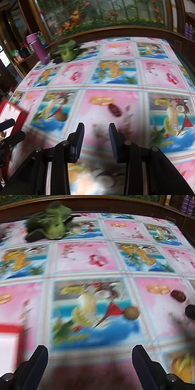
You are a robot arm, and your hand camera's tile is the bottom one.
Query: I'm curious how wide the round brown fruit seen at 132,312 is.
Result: 2.1 cm
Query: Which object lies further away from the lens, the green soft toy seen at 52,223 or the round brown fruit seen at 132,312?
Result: the green soft toy
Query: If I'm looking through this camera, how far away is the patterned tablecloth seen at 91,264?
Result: 28.3 cm
